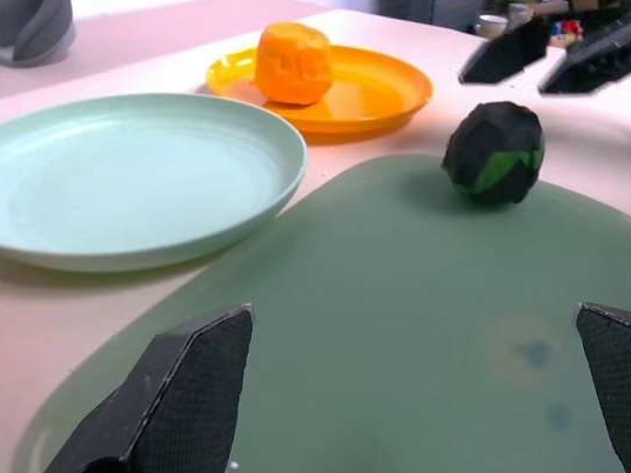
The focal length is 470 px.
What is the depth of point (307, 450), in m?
0.157
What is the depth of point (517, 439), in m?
0.165
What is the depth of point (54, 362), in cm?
18.0
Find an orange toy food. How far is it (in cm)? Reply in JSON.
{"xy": [293, 61], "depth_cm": 35.7}
